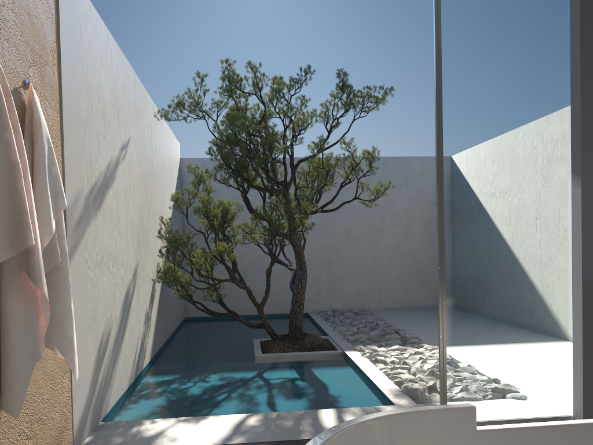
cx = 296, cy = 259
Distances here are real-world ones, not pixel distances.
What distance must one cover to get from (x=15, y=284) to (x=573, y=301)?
3.23 m

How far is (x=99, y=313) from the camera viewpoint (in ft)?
12.1

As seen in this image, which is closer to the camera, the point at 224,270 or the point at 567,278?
the point at 567,278

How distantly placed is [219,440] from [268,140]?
2.77 meters

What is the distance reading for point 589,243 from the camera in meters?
3.25

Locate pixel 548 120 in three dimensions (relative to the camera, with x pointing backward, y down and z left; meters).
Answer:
(-3.32, -0.90, -1.64)

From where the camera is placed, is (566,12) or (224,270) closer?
(566,12)

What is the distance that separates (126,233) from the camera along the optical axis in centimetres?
460

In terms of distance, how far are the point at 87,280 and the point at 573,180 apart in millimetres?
3253

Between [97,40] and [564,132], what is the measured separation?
3.37 meters

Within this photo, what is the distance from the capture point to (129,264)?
4.68m

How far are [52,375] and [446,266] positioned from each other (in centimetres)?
240

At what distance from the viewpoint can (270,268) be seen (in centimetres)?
576

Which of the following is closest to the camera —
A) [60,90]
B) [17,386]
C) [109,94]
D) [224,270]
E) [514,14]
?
[17,386]

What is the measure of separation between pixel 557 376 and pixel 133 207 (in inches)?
152

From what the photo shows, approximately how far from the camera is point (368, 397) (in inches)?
166

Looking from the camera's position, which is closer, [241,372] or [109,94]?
[109,94]

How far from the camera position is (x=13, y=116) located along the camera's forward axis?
2.19 m

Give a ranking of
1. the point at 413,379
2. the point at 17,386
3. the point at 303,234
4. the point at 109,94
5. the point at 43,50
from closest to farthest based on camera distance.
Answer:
the point at 17,386 < the point at 43,50 < the point at 109,94 < the point at 413,379 < the point at 303,234

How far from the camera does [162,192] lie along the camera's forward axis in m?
6.74

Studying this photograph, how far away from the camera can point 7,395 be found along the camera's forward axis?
2132 mm

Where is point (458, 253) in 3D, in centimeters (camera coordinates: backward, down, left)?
(-328, -4, -104)

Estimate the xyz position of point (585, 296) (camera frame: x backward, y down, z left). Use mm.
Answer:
(-3257, 237, -1839)
